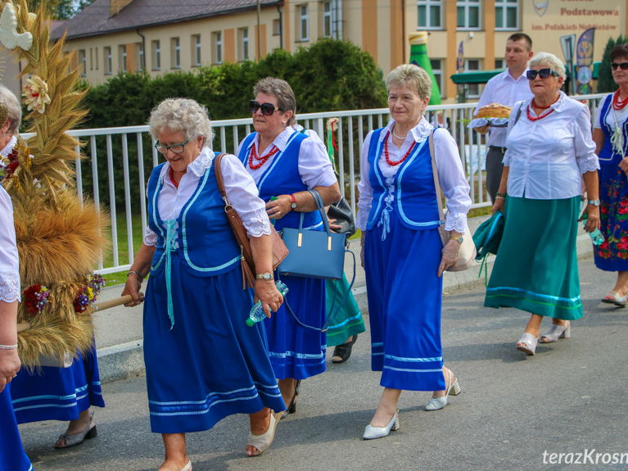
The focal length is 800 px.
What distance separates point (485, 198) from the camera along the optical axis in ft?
36.6

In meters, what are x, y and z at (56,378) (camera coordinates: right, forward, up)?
(-1.24, 3.88, -0.69)

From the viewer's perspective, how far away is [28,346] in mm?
3296

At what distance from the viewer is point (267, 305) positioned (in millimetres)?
3668

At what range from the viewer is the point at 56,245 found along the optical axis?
3480 millimetres

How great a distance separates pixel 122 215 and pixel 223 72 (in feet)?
17.8

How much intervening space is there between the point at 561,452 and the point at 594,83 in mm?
34615

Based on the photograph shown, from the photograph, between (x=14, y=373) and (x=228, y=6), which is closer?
(x=14, y=373)

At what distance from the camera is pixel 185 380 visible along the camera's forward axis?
11.9ft

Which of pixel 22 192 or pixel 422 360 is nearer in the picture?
pixel 22 192

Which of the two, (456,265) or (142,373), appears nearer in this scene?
(456,265)

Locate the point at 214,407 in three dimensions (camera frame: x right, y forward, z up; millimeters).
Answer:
(-463, 3722, -797)

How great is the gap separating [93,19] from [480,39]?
33.4 m

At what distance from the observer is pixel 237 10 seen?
46.4 m

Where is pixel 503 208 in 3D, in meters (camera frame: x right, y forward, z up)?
(1.42, 6.02, 0.20)

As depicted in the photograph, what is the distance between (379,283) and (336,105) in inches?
462

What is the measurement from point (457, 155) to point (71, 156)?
198cm

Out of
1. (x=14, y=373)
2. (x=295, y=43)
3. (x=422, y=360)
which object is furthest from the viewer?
(x=295, y=43)

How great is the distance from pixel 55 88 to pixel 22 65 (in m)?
0.18

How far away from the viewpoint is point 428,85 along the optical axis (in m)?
4.32

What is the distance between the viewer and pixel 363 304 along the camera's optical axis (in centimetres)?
713

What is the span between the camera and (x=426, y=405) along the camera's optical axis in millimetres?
4568

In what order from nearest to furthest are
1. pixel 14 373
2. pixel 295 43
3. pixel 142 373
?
pixel 14 373, pixel 142 373, pixel 295 43
